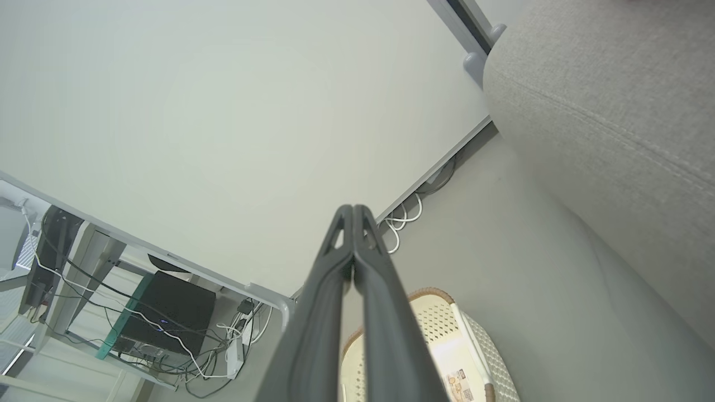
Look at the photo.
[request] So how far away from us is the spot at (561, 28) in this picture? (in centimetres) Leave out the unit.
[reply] 26.6
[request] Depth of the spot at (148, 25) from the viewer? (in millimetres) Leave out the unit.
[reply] 516
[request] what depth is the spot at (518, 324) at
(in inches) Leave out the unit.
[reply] 18.7
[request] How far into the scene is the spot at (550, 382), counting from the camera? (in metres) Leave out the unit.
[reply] 0.396
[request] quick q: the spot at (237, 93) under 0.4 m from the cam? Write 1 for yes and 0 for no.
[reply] 0
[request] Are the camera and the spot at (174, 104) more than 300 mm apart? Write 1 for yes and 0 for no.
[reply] 1
